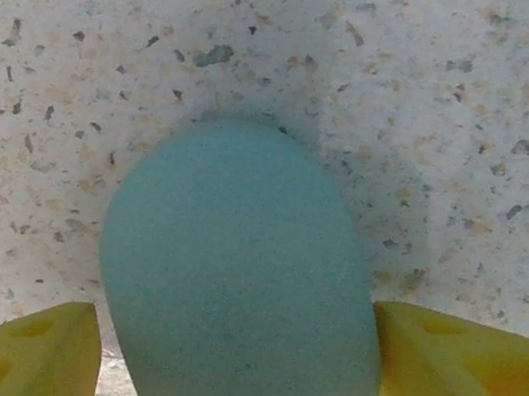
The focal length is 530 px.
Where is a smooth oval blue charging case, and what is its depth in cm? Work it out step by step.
Location: (239, 282)
Opposite edges: (110, 306), (368, 274)
Size in the image = √((368 − 110)² + (306 − 274)²) = 260 px
Actual size ≈ 4.0 cm
Distance from the camera = focal length × actual size ÷ size in the image = 530 × 4.0 ÷ 260 = 8.2 cm
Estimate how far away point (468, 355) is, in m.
0.070
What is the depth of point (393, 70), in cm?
9.7
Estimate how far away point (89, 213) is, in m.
0.105
